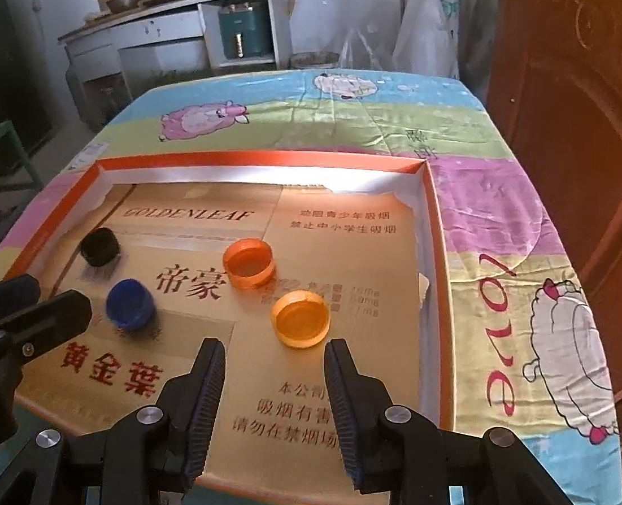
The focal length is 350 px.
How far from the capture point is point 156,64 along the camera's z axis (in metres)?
1.673

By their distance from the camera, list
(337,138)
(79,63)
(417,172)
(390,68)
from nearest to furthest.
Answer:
(417,172) → (337,138) → (390,68) → (79,63)

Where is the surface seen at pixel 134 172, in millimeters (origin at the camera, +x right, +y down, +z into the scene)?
(-164, -77, 291)

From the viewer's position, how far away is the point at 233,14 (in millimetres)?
1337

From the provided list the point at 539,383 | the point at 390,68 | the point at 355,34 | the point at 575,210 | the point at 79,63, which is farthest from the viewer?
the point at 79,63

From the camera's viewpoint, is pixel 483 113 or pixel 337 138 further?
pixel 483 113

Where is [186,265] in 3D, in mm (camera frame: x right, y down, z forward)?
(-81, 9, 218)

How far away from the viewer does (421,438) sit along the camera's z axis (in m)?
0.071

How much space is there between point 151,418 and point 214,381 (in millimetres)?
29

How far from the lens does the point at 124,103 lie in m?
1.661

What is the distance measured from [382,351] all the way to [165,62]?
206.3 centimetres

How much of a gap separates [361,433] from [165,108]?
497 millimetres

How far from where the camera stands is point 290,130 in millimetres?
353

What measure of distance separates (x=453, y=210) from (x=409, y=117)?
168 millimetres

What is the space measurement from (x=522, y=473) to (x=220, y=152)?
277mm

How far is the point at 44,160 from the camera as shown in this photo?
179.9 centimetres

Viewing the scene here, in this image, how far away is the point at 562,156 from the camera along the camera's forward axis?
1.731 ft

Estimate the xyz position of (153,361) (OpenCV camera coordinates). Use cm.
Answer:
(-8.8, 6.2, 17.7)

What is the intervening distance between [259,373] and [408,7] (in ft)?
5.082

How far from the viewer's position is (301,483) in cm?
13.5

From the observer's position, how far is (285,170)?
27.0 centimetres

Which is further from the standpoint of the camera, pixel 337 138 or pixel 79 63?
pixel 79 63

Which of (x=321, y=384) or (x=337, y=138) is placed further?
(x=337, y=138)
